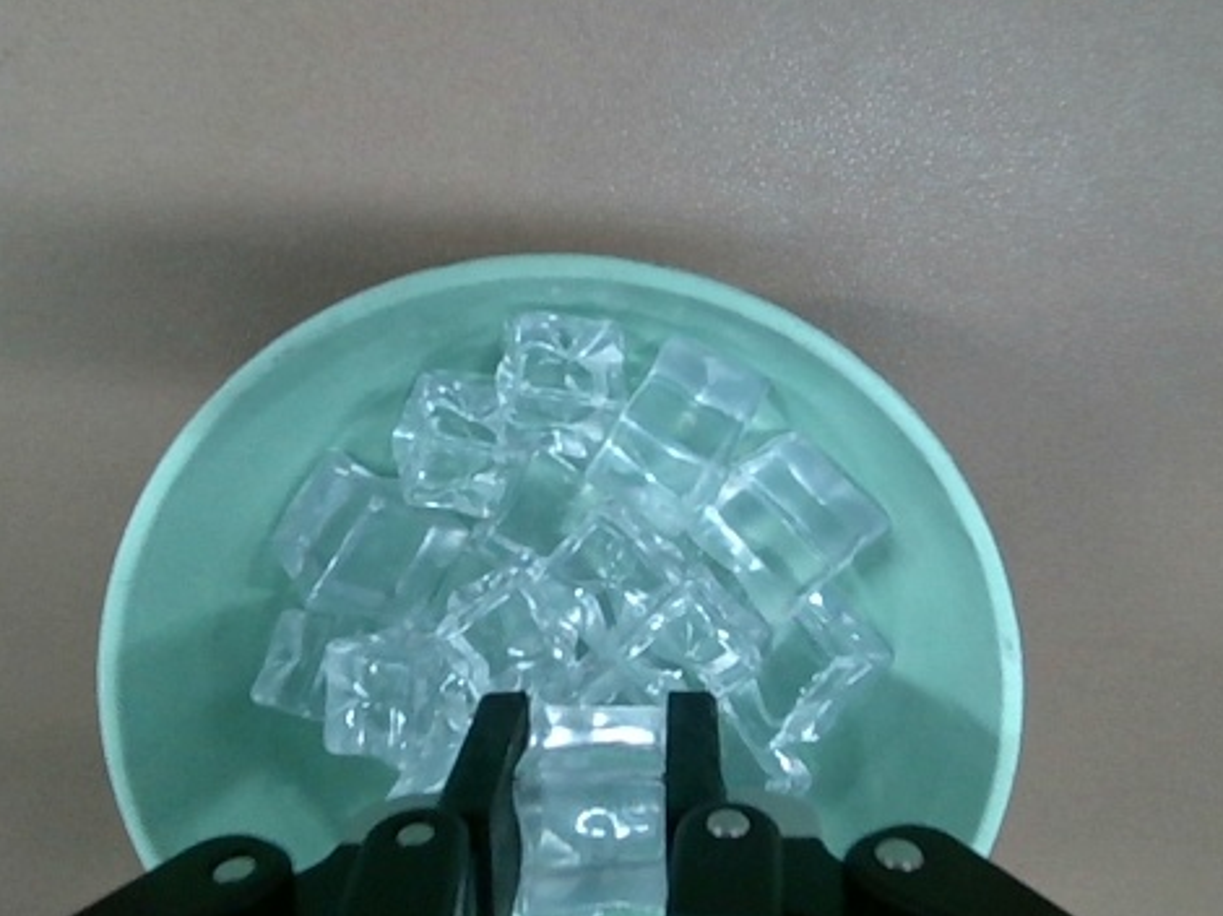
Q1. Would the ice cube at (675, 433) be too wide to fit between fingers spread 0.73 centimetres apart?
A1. yes

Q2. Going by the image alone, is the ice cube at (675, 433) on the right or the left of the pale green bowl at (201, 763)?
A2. right

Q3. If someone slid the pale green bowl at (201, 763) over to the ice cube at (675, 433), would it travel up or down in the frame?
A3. up

